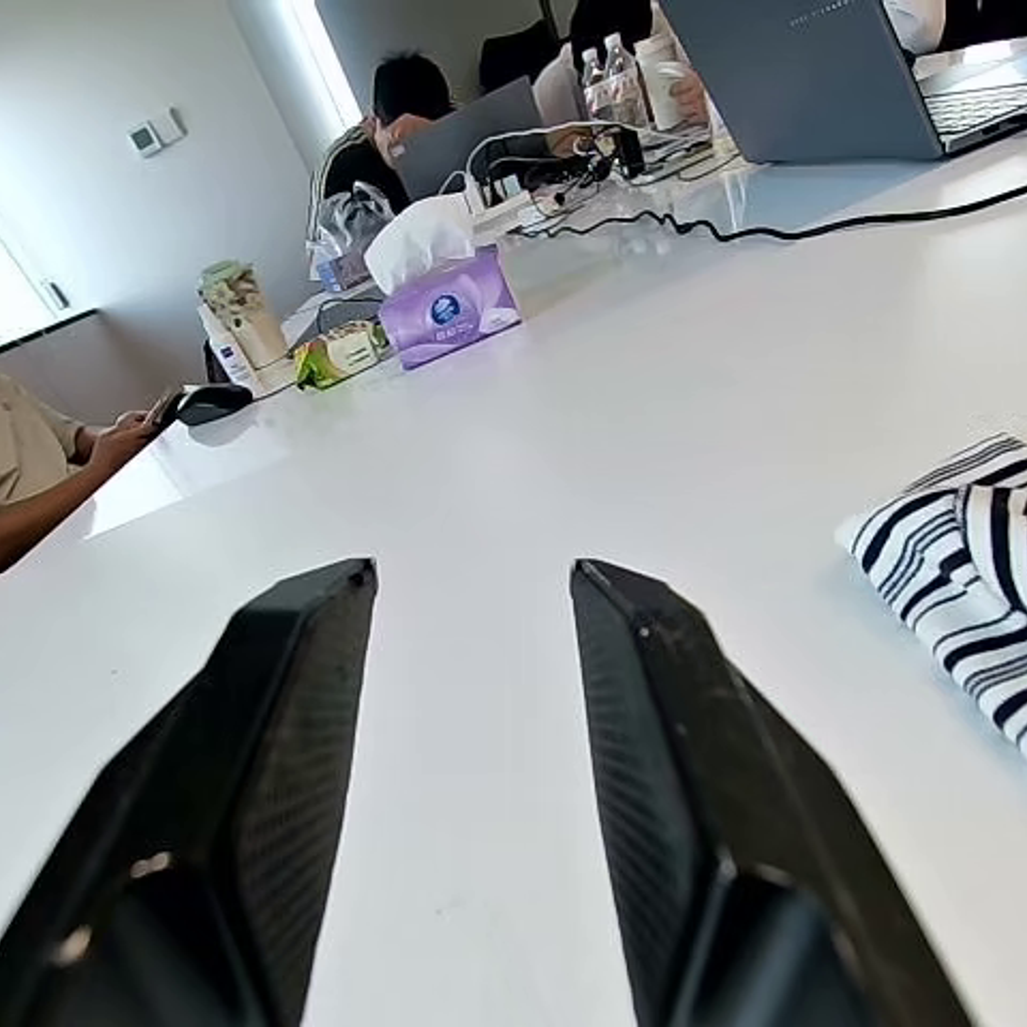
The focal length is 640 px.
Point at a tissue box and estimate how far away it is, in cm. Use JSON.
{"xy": [456, 304], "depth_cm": 57.2}
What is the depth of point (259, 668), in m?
0.067
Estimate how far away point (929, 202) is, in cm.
40.2
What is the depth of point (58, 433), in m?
1.172
